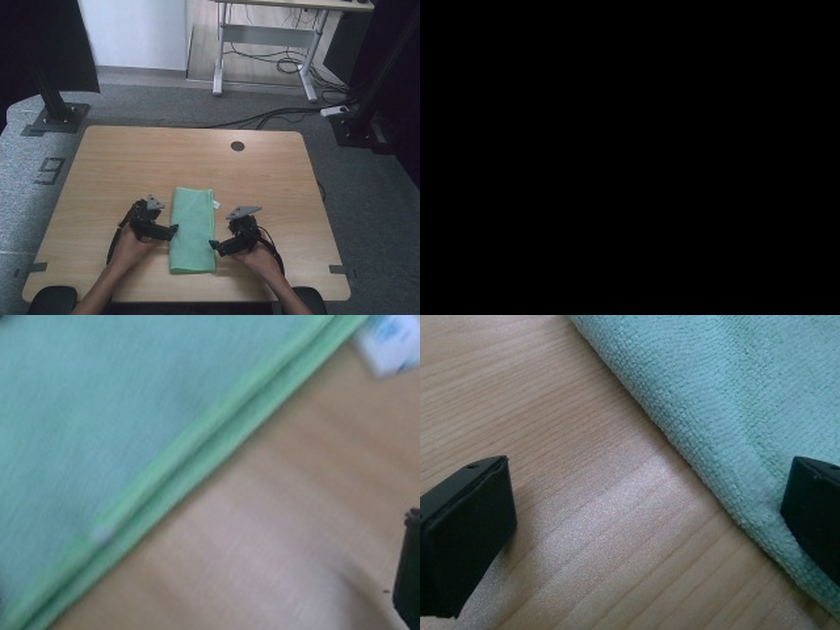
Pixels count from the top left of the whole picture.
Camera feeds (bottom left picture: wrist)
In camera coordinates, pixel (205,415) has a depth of 132 mm.
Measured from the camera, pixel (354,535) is 120 mm away.
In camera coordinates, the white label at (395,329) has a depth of 155 mm.
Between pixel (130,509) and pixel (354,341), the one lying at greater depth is pixel (354,341).
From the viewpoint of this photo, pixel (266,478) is 128 mm away.
